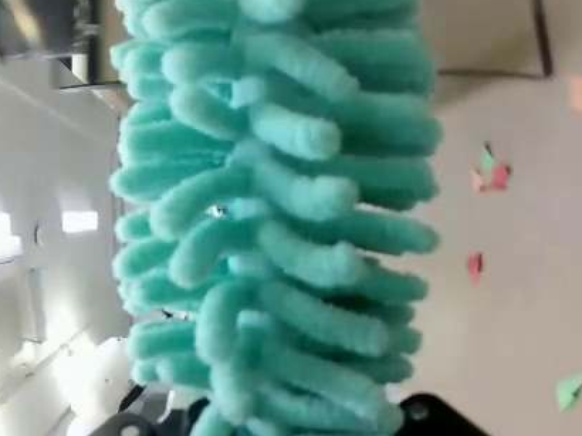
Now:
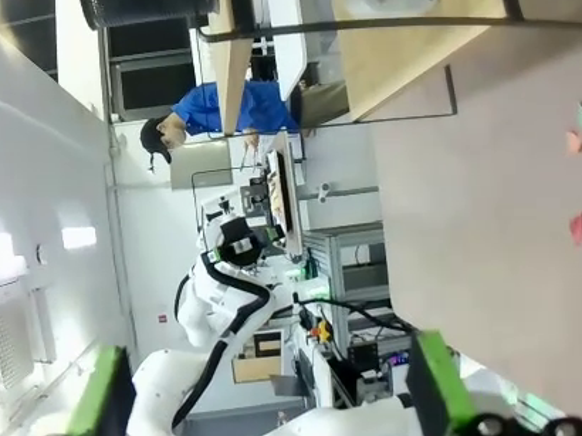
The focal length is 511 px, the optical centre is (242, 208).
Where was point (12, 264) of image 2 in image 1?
[7, 244]
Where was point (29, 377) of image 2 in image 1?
[17, 355]
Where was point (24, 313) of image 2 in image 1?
[18, 292]
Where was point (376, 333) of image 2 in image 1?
hidden
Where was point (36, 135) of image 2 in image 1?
[41, 119]
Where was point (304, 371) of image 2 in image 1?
hidden
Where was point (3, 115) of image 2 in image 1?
[9, 98]
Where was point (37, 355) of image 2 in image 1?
[28, 334]
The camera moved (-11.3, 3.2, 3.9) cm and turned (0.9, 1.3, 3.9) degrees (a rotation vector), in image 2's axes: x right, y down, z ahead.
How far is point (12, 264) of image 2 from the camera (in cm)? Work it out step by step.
In image 1: (7, 244)
Lens distortion: too large to triangulate
Estimated depth ≈ 295.0 cm
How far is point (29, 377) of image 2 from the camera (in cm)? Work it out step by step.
In image 1: (17, 355)
Lens distortion: too large to triangulate
Estimated depth ≈ 290.7 cm
